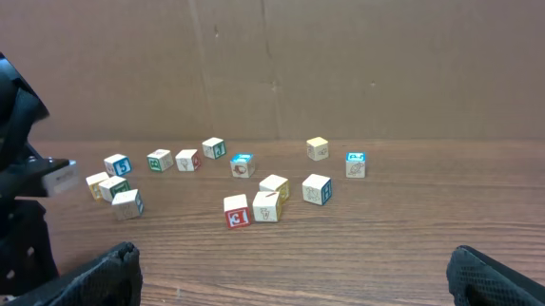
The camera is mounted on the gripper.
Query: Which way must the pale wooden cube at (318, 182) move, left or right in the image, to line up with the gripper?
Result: left
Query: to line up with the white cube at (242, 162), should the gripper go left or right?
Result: left
